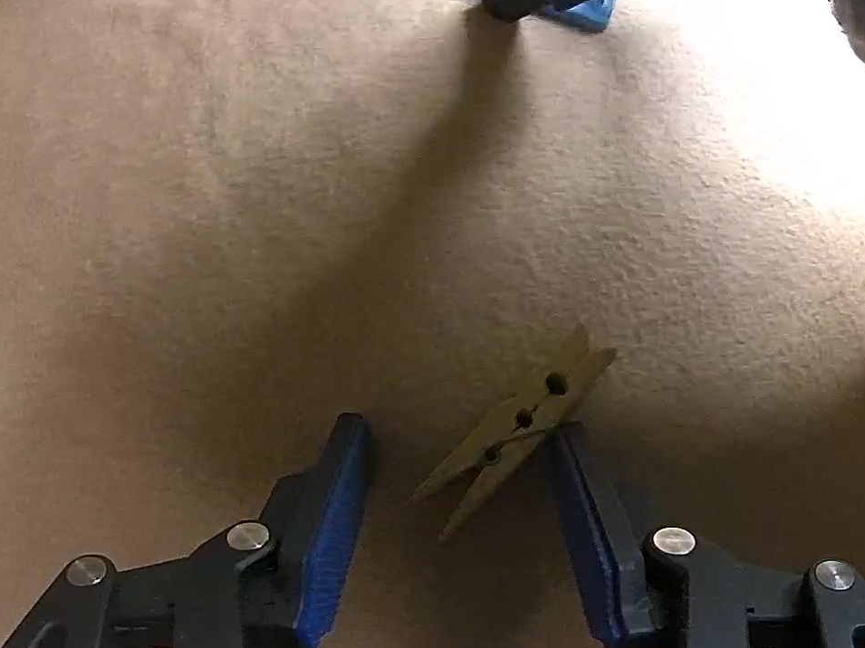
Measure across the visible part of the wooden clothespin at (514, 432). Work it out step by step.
Real size ≈ 1.4 cm
Edges: (490, 409), (533, 450)
Size in the image = √((533 - 490)² + (450 - 409)²) = 59 px
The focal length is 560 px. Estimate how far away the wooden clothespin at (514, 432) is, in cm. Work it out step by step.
Depth = focal length × real size / size in the image = 560 × 1.4 / 59 = 13.3 cm
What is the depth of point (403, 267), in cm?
14.4
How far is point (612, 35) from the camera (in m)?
0.186
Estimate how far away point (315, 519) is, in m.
0.082
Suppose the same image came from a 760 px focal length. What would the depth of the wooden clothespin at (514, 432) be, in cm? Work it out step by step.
Depth = focal length × real size / size in the image = 760 × 1.4 / 59 = 18.0 cm
